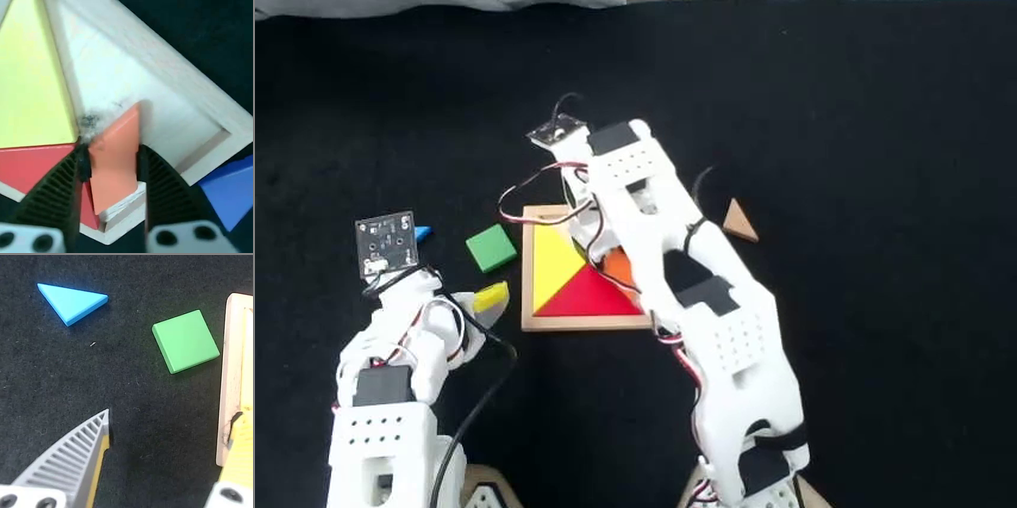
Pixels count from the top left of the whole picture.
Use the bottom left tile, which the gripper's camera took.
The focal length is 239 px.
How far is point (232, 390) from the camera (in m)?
0.160
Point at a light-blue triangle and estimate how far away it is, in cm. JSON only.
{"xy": [72, 302], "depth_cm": 16.2}
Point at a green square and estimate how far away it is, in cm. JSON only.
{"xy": [186, 340], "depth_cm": 16.1}
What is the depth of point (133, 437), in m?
0.152
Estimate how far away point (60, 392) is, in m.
0.154
